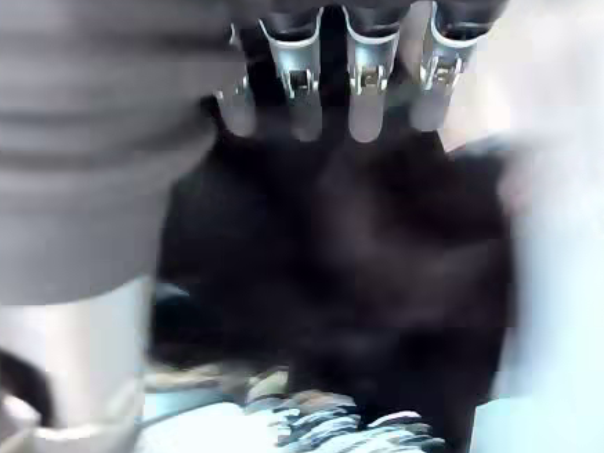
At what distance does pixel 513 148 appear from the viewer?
0.18m

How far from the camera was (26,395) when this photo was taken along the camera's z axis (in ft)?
0.22

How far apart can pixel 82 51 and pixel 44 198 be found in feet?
0.06

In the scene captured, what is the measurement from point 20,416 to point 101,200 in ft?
0.13

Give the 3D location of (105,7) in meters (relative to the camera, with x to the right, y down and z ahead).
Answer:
(-0.021, -0.023, 0.049)

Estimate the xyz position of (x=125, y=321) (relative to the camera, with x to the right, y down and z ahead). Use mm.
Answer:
(-27, 14, 68)

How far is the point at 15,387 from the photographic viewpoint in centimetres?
6.7

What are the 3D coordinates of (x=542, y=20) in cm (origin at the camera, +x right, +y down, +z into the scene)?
(10.0, -8.6, 17.8)

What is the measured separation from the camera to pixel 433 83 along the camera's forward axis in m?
0.13

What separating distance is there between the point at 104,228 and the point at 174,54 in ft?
0.08

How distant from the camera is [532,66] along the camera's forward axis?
7.08 inches

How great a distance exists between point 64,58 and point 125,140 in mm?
11

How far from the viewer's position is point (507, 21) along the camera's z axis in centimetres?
17.5

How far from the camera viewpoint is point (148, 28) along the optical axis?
52 millimetres

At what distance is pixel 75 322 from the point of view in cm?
6.3

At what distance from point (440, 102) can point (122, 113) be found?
116 mm

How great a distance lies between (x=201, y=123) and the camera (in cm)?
6.5

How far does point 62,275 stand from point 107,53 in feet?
0.09
